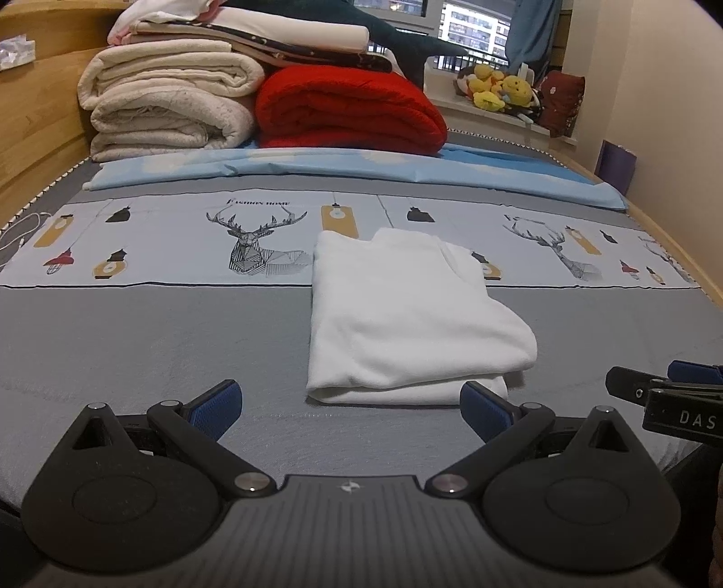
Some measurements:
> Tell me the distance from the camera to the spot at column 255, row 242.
509 mm
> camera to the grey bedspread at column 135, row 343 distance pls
332 mm
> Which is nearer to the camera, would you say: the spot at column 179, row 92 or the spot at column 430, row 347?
the spot at column 430, row 347
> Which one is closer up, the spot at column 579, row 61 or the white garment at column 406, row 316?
the white garment at column 406, row 316
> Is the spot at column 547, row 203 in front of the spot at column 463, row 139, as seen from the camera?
yes
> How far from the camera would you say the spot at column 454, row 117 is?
1313 mm
